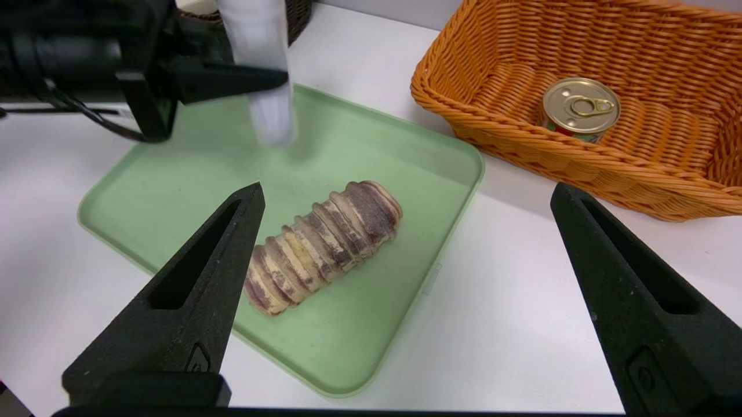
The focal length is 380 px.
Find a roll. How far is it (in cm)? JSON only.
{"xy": [324, 246], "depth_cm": 31.4}
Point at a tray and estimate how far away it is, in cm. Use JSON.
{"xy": [174, 191], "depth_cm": 41.7}
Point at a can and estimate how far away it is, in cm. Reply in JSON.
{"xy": [579, 109], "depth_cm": 34.1}
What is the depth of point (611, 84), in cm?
38.7
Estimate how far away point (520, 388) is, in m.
0.281
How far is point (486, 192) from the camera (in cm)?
36.8
